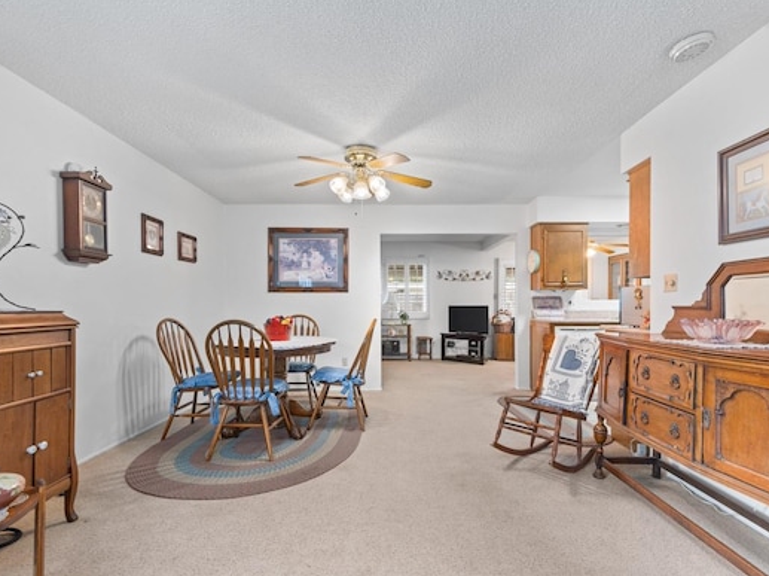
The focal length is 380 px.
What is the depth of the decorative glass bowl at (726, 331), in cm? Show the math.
Edge pixels: (680, 323), (761, 326)
Physical span ≈ 36.7 cm
Apparent span = sqrt((761 - 680)^2 + (326 - 323)^2) = 81 px
Depth = focal length * physical span / apparent span = 380 * 36.7 / 81 = 172.2 cm
